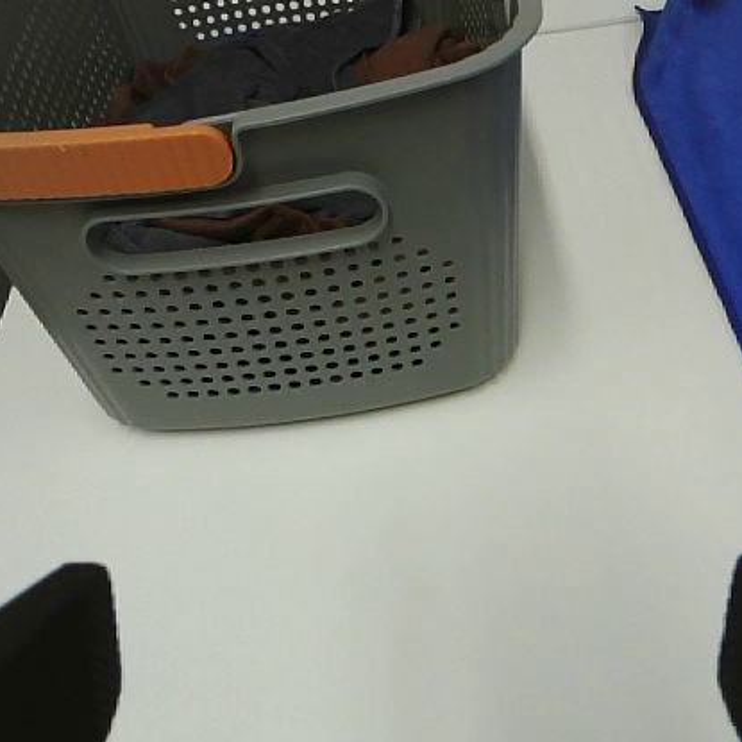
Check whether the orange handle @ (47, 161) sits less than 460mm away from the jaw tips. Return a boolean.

True

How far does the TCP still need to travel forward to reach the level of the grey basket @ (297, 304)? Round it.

Looks like 27cm.

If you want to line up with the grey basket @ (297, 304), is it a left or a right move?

For the grey basket @ (297, 304), it's left.

